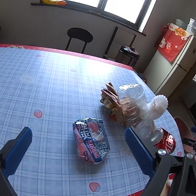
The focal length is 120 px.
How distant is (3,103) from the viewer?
9.57 inches

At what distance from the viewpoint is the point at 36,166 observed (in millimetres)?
188

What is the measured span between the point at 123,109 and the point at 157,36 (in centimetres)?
186.0

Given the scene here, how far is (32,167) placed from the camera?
18.2 centimetres

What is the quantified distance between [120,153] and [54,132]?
0.616ft

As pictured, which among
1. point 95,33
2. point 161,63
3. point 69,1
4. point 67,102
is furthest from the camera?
point 161,63

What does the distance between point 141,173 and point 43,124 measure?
0.303m

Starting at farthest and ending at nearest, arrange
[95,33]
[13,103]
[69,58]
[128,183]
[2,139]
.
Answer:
[95,33] → [69,58] → [13,103] → [128,183] → [2,139]

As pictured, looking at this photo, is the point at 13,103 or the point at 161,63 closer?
the point at 13,103

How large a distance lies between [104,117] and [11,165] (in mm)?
313

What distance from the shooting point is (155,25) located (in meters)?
1.395

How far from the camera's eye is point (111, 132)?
329 millimetres

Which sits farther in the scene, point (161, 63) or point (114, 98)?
point (161, 63)

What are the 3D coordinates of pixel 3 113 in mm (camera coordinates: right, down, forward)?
(-244, 43, 226)

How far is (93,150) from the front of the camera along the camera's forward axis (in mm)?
248

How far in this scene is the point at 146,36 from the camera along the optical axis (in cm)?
151.8

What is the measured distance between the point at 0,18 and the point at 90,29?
1.065 meters

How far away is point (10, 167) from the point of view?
5.3 centimetres

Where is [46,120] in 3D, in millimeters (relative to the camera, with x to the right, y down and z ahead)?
(-132, 59, 273)

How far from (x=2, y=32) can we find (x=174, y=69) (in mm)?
2223

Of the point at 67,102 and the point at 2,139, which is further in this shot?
the point at 67,102

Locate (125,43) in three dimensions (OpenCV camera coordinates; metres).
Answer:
(0.426, -0.780, 1.524)

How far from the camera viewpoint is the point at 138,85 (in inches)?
13.51
